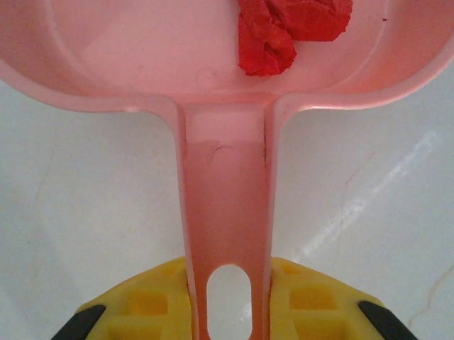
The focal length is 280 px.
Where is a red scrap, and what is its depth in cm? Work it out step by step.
Pixel: (284, 28)
Endpoints: (238, 38), (335, 38)
Span in pixels = 335 - 238 = 97 px
Actual span ≈ 3.2 cm
Depth = focal length * actual span / span in pixels = 280 * 3.2 / 97 = 9.2 cm
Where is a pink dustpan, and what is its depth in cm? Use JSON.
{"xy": [227, 198], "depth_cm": 7.6}
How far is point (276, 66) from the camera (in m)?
0.094
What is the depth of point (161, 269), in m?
0.079
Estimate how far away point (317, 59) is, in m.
0.102
